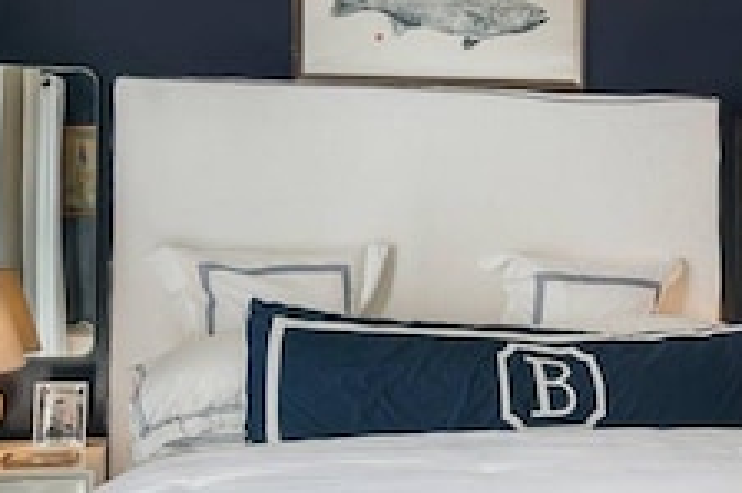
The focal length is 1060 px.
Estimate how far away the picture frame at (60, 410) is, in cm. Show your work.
Endpoints: (60, 379), (60, 447)
True size ≈ 20.2 cm
Apparent size = 447 - 379 = 68 px
Distance = focal length × true size / apparent size = 1060 × 20.2 / 68 = 314.9 cm
